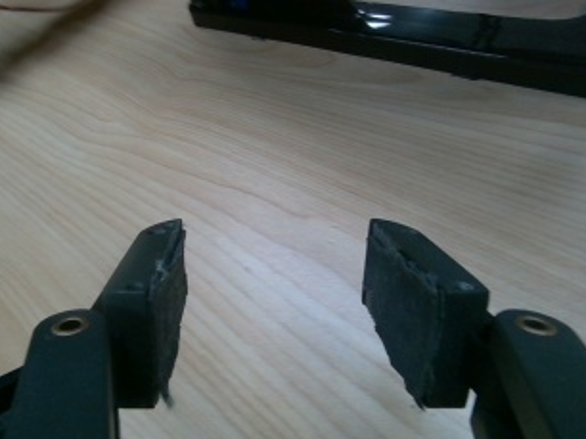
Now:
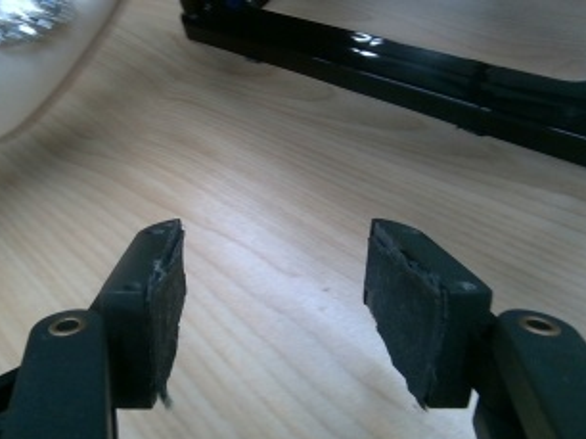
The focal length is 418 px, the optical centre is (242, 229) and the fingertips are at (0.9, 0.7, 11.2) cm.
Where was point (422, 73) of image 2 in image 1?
[419, 29]
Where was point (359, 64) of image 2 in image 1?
[359, 28]
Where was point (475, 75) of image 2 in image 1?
[471, 26]
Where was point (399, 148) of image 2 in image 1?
[399, 99]
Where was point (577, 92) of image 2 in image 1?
[564, 29]
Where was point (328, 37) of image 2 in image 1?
[328, 7]
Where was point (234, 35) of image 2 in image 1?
[239, 16]
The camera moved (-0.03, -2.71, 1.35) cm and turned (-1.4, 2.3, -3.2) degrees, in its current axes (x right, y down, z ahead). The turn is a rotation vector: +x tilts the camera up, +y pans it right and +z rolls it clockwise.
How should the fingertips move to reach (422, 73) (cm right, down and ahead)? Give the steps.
Same point in image 1: (419, 29)
Lens distortion: small
With the camera's turn undone = (419, 29) rotated by (1.4, -2.3, 3.2) degrees = (413, 29)
Parallax in y = 29 - 73 = -44 px
Pixels from centre = 29 - 229 = -200 px
Depth = (focal length × move down - pixels from centre × move ahead) / parallax = (418 × (-2.71) - (-200) × 1.35) / (-44) = (-1132.78 - (-270)) / (-44) = -862.78 / (-44) = 19.6 cm
Right of the camera = (x - centre x) × depth / focal length = (422 - 242) × 19.6 / 418 = 8.4 cm
Down from the camera = (y - centre y) × depth / focal length = (73 - 229) × 19.6 / 418 = -7.3 cm
Offset = (right, down, depth) - fingertips = (8.4, -7.3, 19.6) - (0.9, 0.7, 11.2) = (7.5, -8.0, 8.4) cm
Would closing now pinch that exact spot? no
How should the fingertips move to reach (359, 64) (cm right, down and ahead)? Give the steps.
Same point in image 1: (359, 28)
Lens distortion: small
With the camera's turn undone = (359, 28) rotated by (1.4, -2.3, 3.2) degrees = (354, 24)
Parallax in y = 24 - 64 = -40 px
Pixels from centre = 24 - 229 = -205 px
Depth = (focal length × move down - pixels from centre × move ahead) / parallax = (418 × (-2.71) - (-205) × 1.35) / (-40) = (-1132.78 - (-276.75)) / (-40) = -856.03 / (-40) = 21.4 cm
Right of the camera = (x - centre x) × depth / focal length = (359 - 242) × 21.4 / 418 = 6.0 cm
Down from the camera = (y - centre y) × depth / focal length = (64 - 229) × 21.4 / 418 = -8.4 cm
Offset = (right, down, depth) - fingertips = (6.0, -8.4, 21.4) - (0.9, 0.7, 11.2) = (5.1, -9.1, 10.2) cm
Would closing now pinch that exact spot? no
